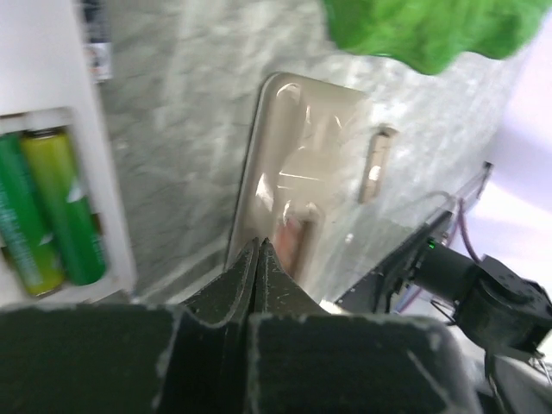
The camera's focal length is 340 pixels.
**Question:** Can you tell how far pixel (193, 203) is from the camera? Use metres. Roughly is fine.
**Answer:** 0.14 m

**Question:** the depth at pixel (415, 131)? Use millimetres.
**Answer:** 286 mm

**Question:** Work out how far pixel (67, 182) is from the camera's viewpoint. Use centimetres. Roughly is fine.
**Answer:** 8 cm

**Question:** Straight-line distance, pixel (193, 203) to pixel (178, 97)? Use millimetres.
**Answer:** 44 mm

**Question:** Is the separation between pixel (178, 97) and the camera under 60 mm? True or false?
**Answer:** False

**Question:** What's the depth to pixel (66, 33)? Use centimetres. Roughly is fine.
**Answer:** 7 cm

